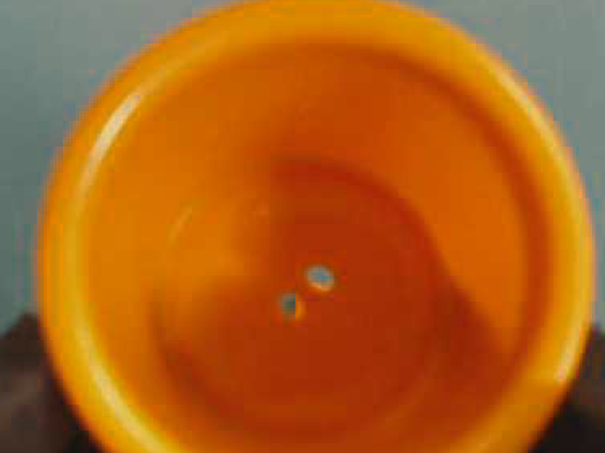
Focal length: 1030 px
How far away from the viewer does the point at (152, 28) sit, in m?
Approximately 0.25 m.
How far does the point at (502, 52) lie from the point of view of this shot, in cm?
Approximately 25 cm.
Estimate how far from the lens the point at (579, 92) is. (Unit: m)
Approximately 0.25 m.
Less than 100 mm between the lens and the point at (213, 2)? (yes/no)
No.
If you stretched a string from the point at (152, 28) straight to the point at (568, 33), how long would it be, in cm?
Approximately 10 cm.
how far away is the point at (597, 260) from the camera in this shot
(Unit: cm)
Approximately 24 cm.
